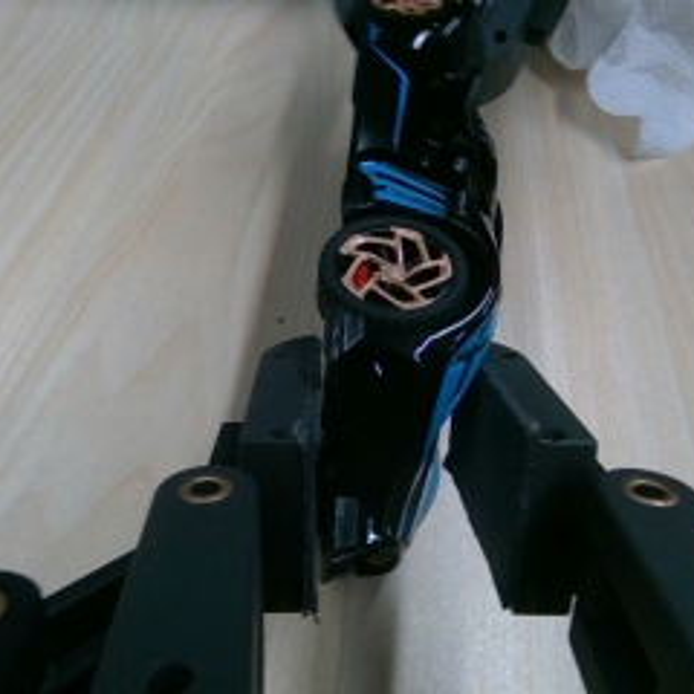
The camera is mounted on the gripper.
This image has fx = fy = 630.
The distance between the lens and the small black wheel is 3.4 inches.
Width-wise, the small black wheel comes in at 0.8 inches.
